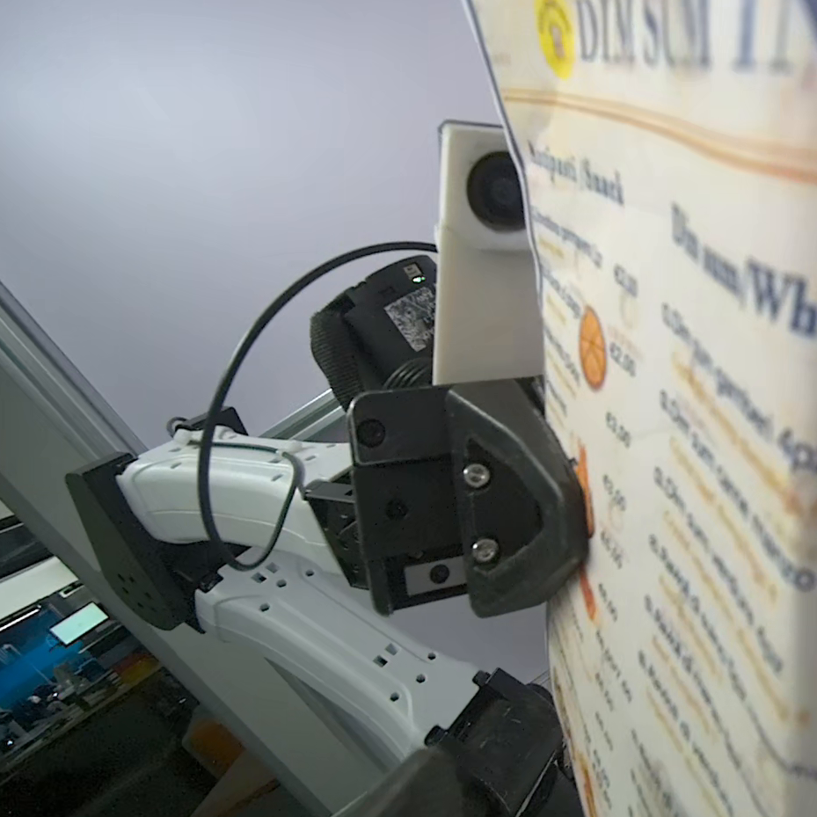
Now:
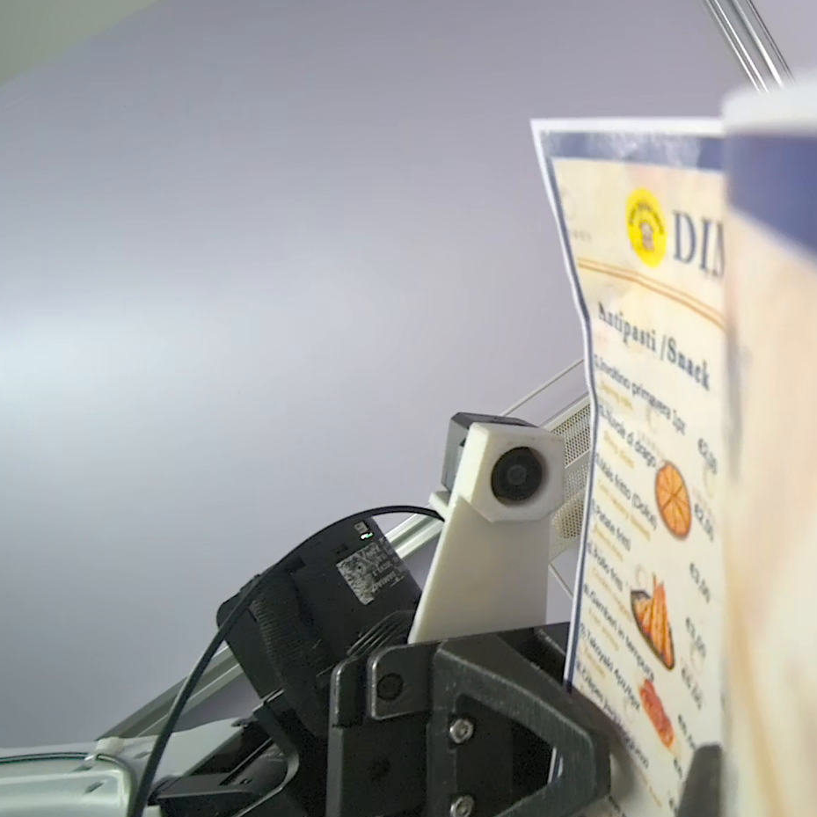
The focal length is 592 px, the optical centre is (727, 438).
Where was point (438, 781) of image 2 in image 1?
moved
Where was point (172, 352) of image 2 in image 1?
[305, 75]
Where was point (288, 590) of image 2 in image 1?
moved
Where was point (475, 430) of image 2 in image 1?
moved
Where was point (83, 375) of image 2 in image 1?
[219, 89]
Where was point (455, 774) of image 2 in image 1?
moved
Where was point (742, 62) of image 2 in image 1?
out of view
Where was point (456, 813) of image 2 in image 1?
moved
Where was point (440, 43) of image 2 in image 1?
out of view
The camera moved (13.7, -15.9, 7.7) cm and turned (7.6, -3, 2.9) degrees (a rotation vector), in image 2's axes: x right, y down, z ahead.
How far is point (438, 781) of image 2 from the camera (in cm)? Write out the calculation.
In image 1: it moved, so can't triangulate
Depth by eye ~ 18.6 cm
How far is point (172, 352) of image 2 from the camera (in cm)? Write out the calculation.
In image 1: (305, 75)
Lens distortion: small, but non-square pixels can throw off triangulation
Depth by eye ~ 58.1 cm
